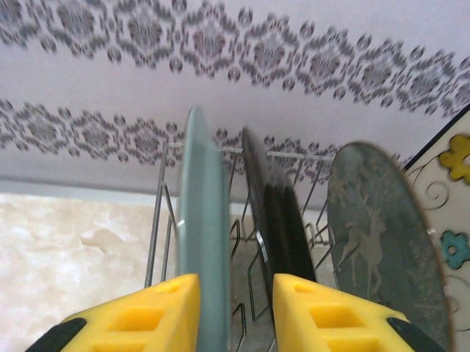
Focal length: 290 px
**Question:** Is the closest approach of the TCP's axis to the dark-brown-rimmed plate near (275, 220) within 1 centimeter? (yes/no)
**Answer:** no

**Question:** is the gripper right of the grey reindeer plate near (382, 235)
(yes/no)
**Answer:** no

**Question:** Align with the square floral plate near (452, 213): left or right? Use a full sentence.
**Answer:** With the gripper as reference, the square floral plate near (452, 213) sits to the right.

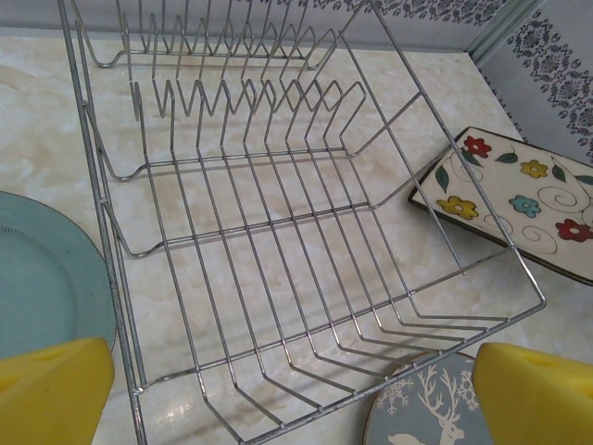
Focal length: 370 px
**Question:** Is the closest approach of the TCP's axis to the rack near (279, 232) within 4.4 centimeters? (yes/no)
**Answer:** no

**Question:** is the gripper right of the blue plate near (43, 278)
(yes/no)
**Answer:** yes

**Question:** Align with the reindeer plate near (431, 408): left or right? Use a full sentence.
**Answer:** With the gripper as reference, the reindeer plate near (431, 408) sits to the right.

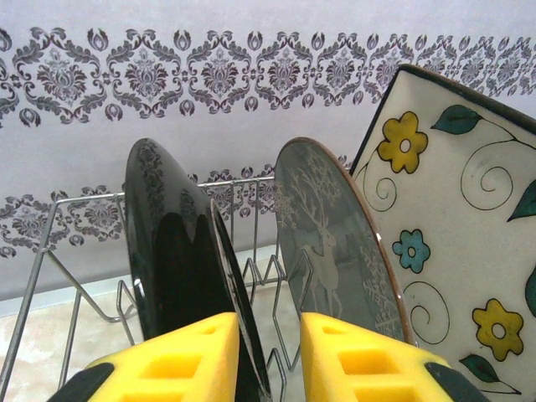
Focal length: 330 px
**Question:** is the gripper right of the square floral plate near (452, 210)
(yes/no)
**Answer:** no

